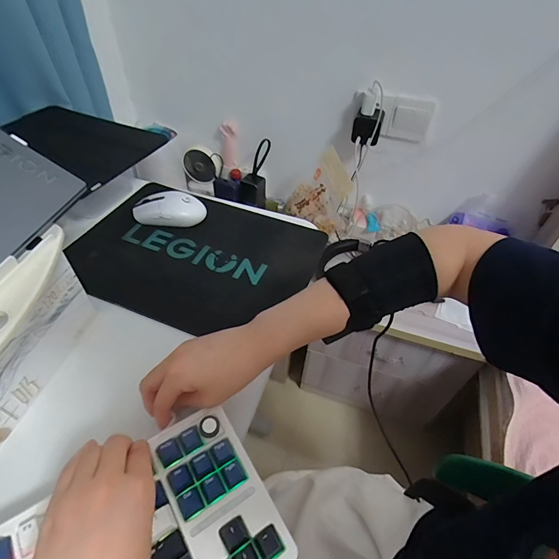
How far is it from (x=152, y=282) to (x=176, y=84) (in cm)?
69.6

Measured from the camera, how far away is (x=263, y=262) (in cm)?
51.7

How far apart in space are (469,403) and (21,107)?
1385 millimetres

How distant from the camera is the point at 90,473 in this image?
0.227m

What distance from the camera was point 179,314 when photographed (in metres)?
0.450

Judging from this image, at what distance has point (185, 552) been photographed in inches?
10.35

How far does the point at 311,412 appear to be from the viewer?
1181mm

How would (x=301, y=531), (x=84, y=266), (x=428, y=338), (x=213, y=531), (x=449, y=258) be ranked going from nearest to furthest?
(x=213, y=531), (x=449, y=258), (x=301, y=531), (x=84, y=266), (x=428, y=338)

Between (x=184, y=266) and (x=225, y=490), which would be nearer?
(x=225, y=490)

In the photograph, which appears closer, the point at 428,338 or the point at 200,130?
the point at 428,338

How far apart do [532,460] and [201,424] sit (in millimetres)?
592

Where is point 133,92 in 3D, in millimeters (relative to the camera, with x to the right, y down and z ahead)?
(-409, -523, 979)

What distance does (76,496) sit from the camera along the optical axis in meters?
0.214

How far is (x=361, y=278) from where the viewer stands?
0.320 m

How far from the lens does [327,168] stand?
783 millimetres

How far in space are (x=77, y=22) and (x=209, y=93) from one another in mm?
373

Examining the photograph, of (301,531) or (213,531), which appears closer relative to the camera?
(213,531)

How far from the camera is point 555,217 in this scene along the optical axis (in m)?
0.825

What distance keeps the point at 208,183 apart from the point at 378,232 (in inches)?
20.61

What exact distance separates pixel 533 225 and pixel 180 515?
0.965 m

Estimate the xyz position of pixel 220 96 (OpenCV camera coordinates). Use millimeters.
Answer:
(-152, -474, 906)

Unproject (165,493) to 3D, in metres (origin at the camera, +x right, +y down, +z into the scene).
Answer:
(-0.093, 0.173, 0.283)

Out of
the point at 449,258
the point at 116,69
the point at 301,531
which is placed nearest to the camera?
the point at 449,258
